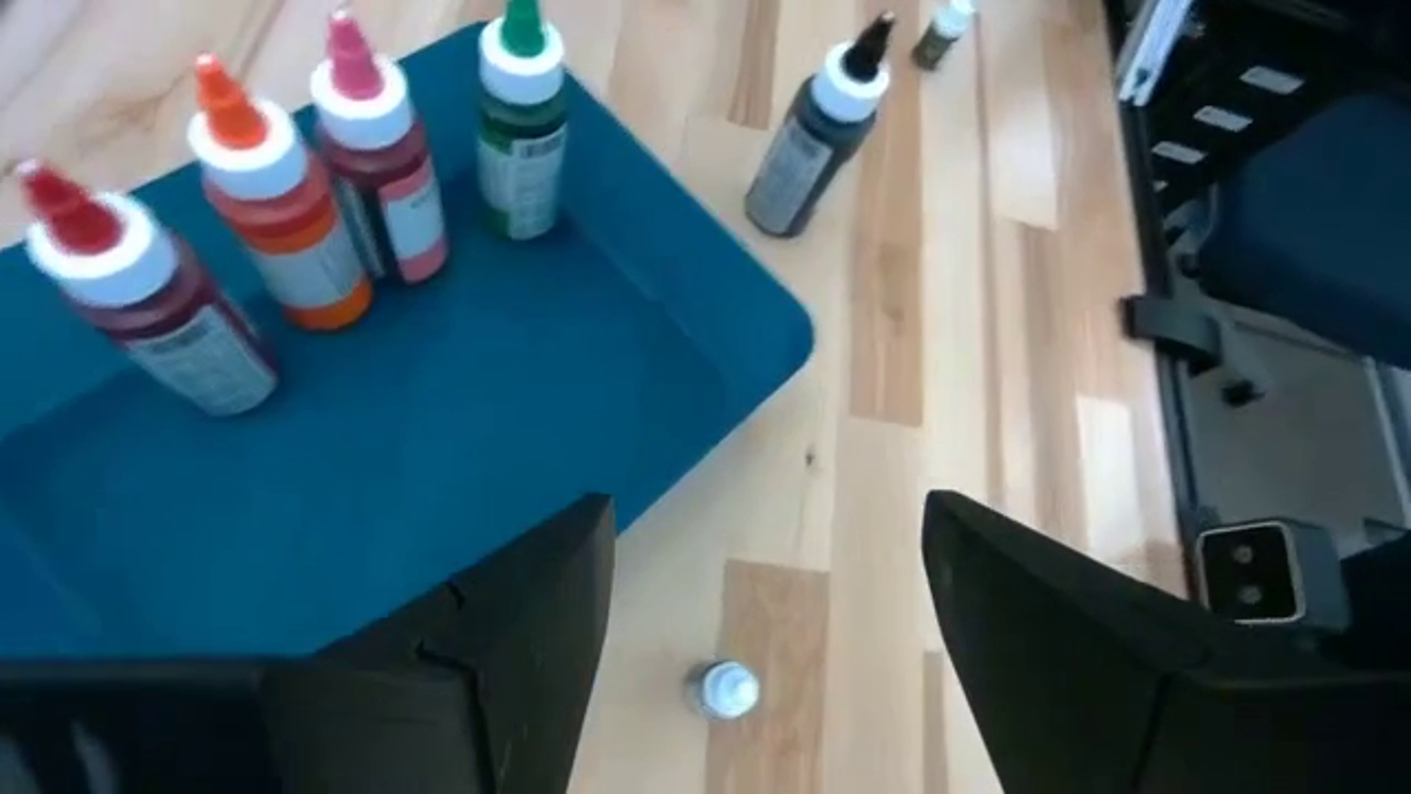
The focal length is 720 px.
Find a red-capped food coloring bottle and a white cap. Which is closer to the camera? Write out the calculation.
Red-capped food coloring bottle: pixel (124, 267), depth ~ 18.6 cm
White cap: pixel (521, 80), depth ~ 24.1 cm
Depths: 18.6 < 24.1
Closer to the camera: red-capped food coloring bottle
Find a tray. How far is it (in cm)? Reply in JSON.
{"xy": [536, 382], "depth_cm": 30.4}
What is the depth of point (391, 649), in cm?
6.1
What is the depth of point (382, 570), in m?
0.265
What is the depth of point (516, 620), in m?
0.068
